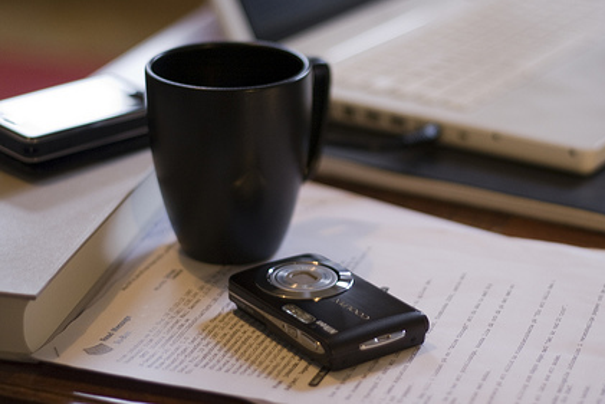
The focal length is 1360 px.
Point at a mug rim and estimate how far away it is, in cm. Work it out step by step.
Location: (230, 46)
Edges: (145, 65), (309, 62)
Apparent span = sqrt((309 - 145)^2 + (65 - 62)^2) = 164 px
Actual span: about 8.4 cm
Distance from the camera = focal length * actual span / apparent span = 1360 * 8.4 / 164 = 69.7 cm
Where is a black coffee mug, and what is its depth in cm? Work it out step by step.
Location: (234, 143)
Edges: (223, 260), (243, 45)
Apparent span = sqrt((243 - 223)^2 + (260 - 45)^2) = 216 px
Actual span: about 10.8 cm
Distance from the camera = focal length * actual span / apparent span = 1360 * 10.8 / 216 = 68.0 cm
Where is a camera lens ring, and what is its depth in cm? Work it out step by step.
Location: (306, 279)
Edges: (257, 282), (352, 278)
Apparent span = sqrt((352 - 257)^2 + (282 - 278)^2) = 95 px
Actual span: about 4.6 cm
Distance from the camera = focal length * actual span / apparent span = 1360 * 4.6 / 95 = 65.9 cm
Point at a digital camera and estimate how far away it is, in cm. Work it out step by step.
Location: (326, 311)
Edges: (230, 281), (423, 341)
Apparent span = sqrt((423 - 230)^2 + (341 - 281)^2) = 202 px
Actual span: about 9.4 cm
Distance from the camera = focal length * actual span / apparent span = 1360 * 9.4 / 202 = 63.3 cm
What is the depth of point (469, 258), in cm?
71.9
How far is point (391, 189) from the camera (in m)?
0.815
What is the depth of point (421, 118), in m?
0.840
